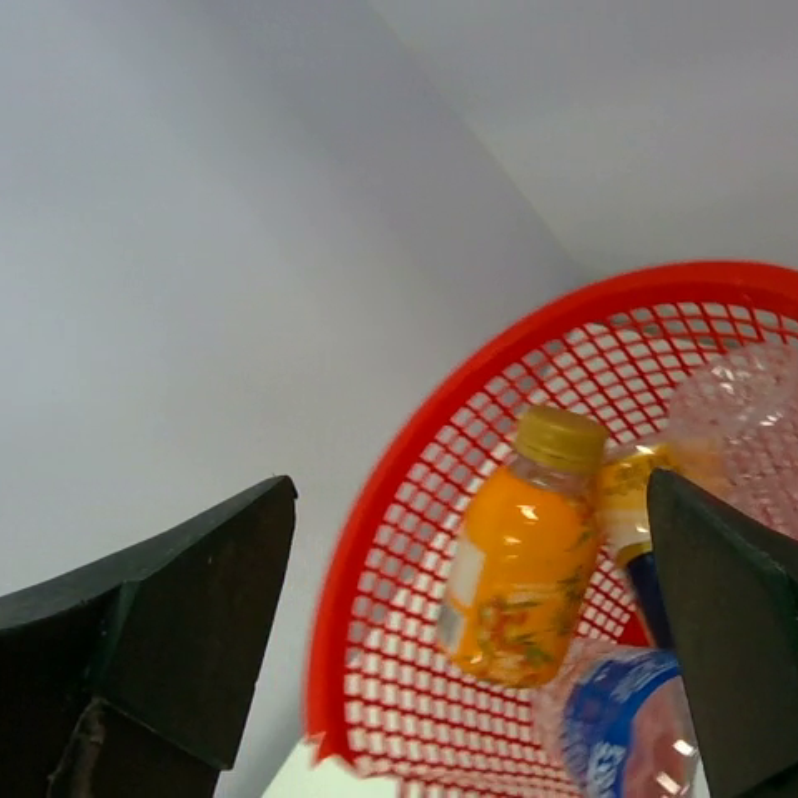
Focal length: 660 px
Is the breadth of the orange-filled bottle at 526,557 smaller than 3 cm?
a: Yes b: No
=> b
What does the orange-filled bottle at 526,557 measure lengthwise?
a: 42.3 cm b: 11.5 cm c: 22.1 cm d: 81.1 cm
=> b
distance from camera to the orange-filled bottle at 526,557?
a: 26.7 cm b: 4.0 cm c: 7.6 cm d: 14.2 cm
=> a
